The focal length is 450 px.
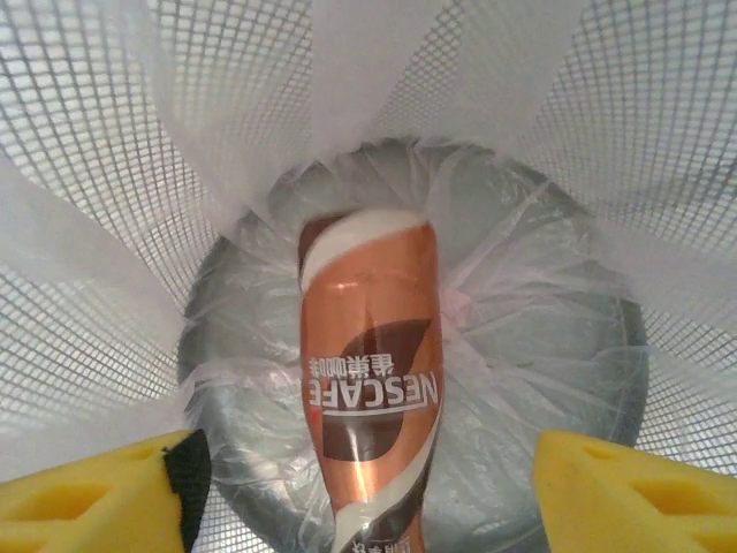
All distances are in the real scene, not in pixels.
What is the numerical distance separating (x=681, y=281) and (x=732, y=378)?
0.119 feet

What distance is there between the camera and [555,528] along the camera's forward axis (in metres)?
0.09

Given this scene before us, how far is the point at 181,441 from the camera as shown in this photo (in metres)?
0.08

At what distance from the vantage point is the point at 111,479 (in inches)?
2.76

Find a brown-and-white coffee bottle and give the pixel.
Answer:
[369, 380]

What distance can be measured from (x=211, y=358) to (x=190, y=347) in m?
0.01

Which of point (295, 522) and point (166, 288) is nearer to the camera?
point (166, 288)

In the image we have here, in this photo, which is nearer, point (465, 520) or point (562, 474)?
point (562, 474)

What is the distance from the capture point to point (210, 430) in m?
0.22

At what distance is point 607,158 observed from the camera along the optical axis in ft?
0.48

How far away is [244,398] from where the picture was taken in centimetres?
22.0

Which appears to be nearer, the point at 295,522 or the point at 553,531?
the point at 553,531

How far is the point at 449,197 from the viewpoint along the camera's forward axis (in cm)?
20.2

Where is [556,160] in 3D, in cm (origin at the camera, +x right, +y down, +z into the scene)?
(7.1, -4.6, 17.1)

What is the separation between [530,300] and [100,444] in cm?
17.9

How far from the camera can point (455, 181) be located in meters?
0.20

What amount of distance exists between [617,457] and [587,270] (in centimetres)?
14.2

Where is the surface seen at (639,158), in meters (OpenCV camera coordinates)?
(0.082, -0.037, 0.135)
